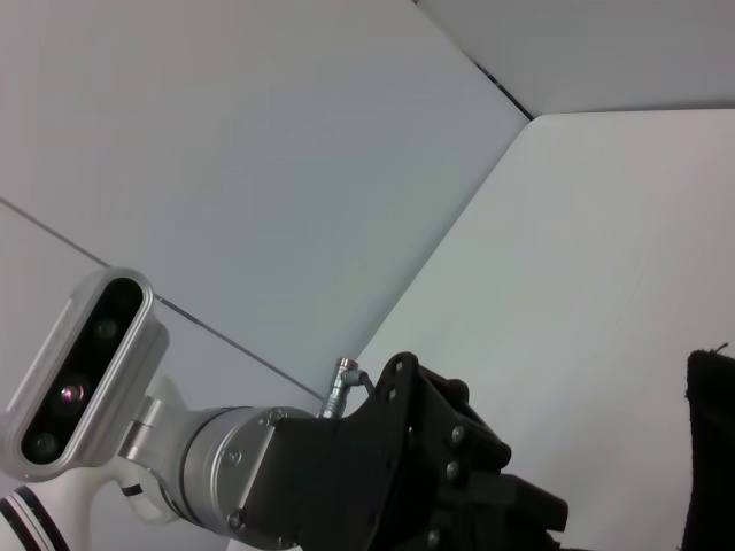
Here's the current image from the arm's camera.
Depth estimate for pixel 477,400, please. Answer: around 22.4 inches
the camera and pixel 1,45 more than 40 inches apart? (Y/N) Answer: N
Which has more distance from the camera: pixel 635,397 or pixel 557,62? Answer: pixel 557,62
